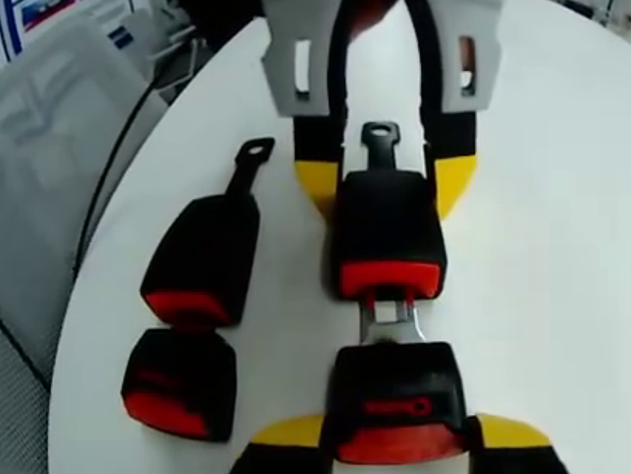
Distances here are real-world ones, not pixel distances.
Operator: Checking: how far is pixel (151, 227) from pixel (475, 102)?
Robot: Roughly 21.5 centimeters
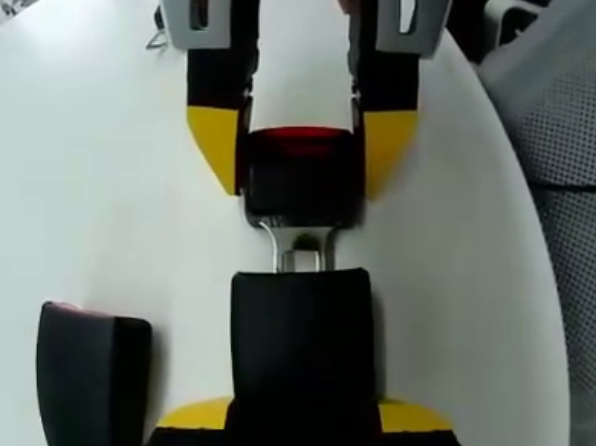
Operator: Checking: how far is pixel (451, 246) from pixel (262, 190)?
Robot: Roughly 9.1 centimeters
